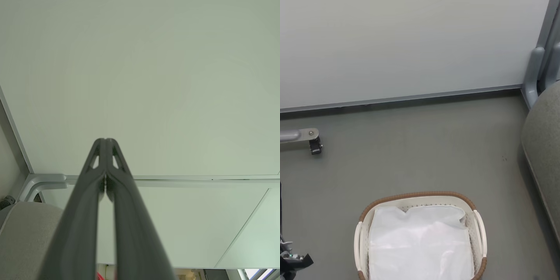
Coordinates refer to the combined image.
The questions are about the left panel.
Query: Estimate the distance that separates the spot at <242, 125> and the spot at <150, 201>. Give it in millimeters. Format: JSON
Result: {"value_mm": 543}
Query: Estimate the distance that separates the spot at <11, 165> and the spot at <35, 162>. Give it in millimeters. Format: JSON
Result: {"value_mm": 108}
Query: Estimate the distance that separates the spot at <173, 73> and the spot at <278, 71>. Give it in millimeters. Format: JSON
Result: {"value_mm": 313}
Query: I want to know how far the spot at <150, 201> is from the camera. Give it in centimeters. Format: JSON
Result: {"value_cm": 101.5}
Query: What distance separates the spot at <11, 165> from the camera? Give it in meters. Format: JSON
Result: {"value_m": 0.779}
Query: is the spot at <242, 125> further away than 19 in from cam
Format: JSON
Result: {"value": true}
